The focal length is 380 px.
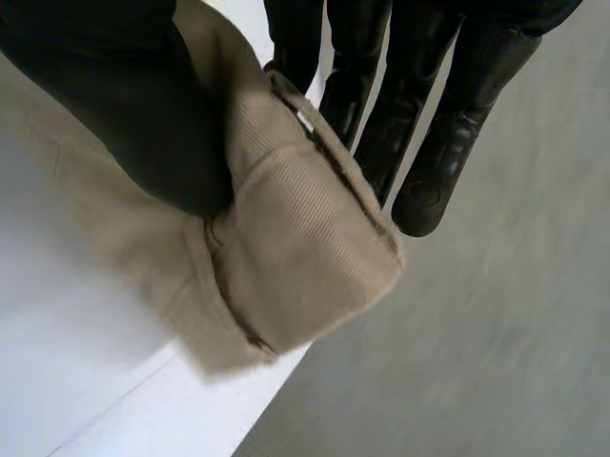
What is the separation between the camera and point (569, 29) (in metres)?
0.469

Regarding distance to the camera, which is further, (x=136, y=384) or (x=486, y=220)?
(x=486, y=220)

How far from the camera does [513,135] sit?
51.9 cm

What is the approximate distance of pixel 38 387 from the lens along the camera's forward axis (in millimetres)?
196

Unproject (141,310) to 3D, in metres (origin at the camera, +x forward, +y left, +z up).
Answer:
(0.259, 0.111, -0.059)

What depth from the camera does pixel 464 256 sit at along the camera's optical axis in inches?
22.91

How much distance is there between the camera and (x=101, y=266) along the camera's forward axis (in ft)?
0.760

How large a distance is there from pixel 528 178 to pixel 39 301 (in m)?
0.572

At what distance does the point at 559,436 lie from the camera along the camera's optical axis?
0.586 m

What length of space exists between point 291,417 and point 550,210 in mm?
635

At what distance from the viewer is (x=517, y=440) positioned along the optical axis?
61.4cm

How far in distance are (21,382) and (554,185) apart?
60.3 cm

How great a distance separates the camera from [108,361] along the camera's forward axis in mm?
234

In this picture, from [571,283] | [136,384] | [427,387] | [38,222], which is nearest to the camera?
[38,222]

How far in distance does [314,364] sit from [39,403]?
23.60 inches

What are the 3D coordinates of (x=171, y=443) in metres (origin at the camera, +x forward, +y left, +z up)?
(0.279, 0.098, -0.164)

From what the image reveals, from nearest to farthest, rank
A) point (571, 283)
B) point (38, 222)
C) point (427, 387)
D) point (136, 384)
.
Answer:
point (38, 222) < point (136, 384) < point (571, 283) < point (427, 387)

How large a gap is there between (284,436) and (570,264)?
2.153ft

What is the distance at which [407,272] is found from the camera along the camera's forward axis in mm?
625

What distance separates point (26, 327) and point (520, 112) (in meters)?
0.583

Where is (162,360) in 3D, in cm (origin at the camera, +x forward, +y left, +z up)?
(27.5, 10.3, -10.0)

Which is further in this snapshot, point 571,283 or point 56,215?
point 571,283

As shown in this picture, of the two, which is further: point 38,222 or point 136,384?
point 136,384
